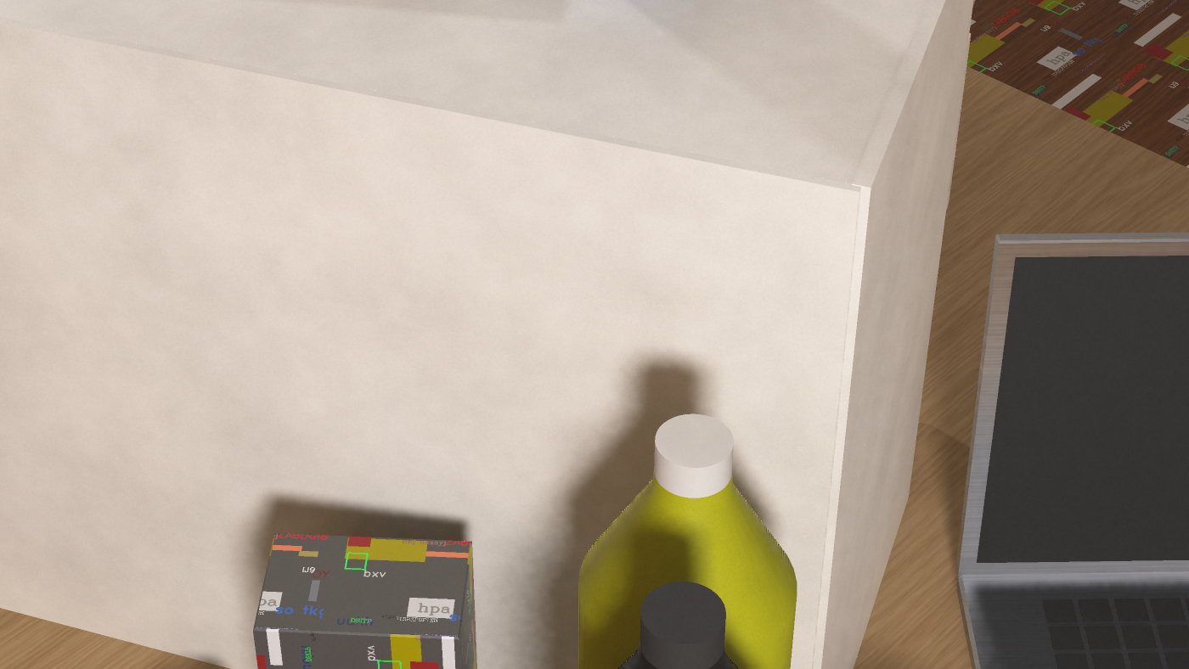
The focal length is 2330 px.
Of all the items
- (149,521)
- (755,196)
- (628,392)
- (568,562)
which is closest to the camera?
(755,196)

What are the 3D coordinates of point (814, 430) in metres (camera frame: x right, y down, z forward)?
(0.092, 0.040, 0.971)

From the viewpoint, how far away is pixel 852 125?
921 mm

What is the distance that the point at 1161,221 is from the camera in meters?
1.500

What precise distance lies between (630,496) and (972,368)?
0.418 metres

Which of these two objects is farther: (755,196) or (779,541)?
(779,541)

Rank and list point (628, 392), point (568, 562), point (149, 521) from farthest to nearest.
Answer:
point (149, 521), point (568, 562), point (628, 392)

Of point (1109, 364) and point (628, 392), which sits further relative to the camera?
point (1109, 364)

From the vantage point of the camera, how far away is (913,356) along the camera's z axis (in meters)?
1.170

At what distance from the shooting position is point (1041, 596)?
4.042 ft

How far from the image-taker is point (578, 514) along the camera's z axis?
1049 mm

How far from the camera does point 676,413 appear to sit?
991 mm

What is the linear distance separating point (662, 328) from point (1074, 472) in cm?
33.6

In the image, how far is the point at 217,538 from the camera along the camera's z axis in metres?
1.142

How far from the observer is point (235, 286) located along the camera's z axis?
1028 millimetres

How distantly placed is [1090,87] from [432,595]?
6.536ft

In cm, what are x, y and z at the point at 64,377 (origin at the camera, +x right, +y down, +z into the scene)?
(-25.2, 2.0, 110.3)

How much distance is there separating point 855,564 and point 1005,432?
0.419 ft

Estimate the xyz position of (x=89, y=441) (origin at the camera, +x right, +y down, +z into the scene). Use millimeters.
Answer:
(-245, 52, 1127)

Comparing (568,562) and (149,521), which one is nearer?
(568,562)

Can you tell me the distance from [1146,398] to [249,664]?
47.8 cm

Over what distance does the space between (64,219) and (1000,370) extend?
18.29 inches

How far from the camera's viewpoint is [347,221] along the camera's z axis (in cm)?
98.2
